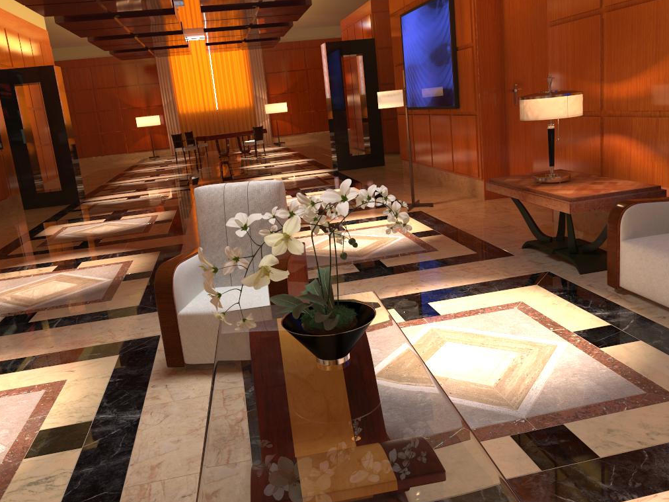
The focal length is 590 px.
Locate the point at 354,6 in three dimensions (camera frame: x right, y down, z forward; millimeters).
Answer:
(606, -7590, 17901)

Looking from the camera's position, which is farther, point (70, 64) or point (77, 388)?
point (70, 64)

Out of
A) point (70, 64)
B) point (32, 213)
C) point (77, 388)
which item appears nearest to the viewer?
point (77, 388)

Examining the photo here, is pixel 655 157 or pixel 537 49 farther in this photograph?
pixel 537 49

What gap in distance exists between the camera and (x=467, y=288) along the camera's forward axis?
4.17 metres

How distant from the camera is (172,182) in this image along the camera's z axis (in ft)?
41.7

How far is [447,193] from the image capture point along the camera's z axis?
26.2 ft

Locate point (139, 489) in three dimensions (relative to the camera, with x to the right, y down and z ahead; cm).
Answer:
(-75, 92, 230)

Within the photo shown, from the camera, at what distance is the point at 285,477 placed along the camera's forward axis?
147 centimetres

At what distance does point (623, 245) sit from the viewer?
142 inches

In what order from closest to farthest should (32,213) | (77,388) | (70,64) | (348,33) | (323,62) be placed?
(77,388)
(32,213)
(323,62)
(348,33)
(70,64)

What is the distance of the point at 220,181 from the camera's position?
474 inches

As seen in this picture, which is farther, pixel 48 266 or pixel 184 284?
pixel 48 266

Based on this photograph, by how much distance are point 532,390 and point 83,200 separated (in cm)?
1032

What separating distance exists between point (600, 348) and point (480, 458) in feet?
6.18

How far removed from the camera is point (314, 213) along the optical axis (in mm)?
2111

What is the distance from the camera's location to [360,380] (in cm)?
192

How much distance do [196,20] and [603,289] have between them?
16.6 m

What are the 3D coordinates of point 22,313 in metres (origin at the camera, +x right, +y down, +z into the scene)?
(-2.46, 0.49, 4.64)

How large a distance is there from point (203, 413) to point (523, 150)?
17.2ft

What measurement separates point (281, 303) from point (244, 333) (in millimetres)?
417

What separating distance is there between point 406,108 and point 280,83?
53.4 feet

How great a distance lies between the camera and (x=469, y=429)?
1.59m
